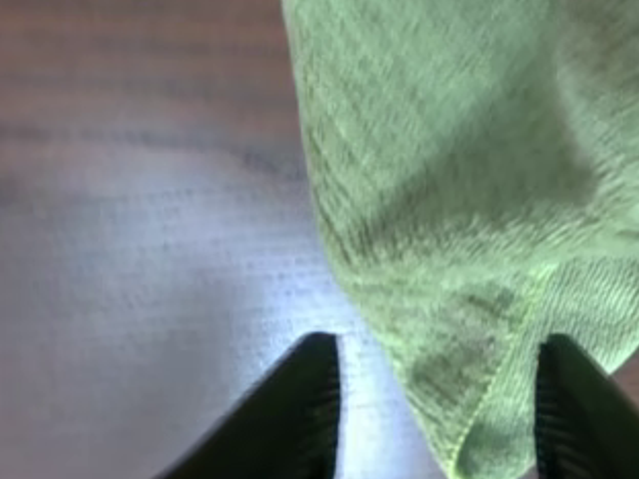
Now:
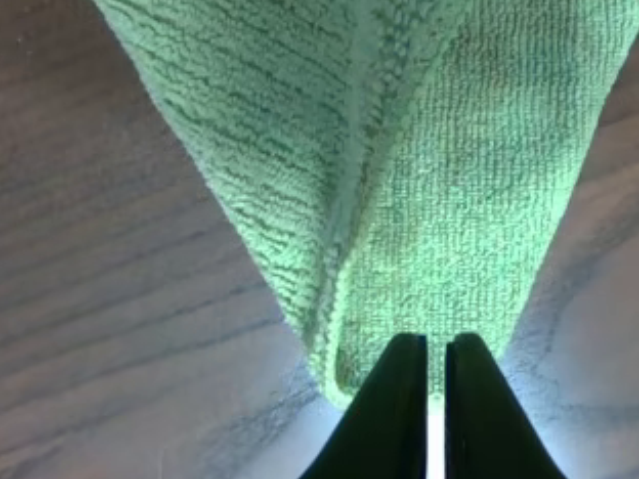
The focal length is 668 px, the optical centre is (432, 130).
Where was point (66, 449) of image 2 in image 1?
out of view
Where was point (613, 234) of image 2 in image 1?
out of view
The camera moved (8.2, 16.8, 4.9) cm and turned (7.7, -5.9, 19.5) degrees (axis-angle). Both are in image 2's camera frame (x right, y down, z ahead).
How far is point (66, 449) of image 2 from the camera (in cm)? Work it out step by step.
Same point in image 1: out of view, so can't triangulate
Depth by eye ≈ 16.7 cm
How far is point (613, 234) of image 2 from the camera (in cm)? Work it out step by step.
Same point in image 1: out of view, so can't triangulate
Depth by eye ≈ 17.4 cm
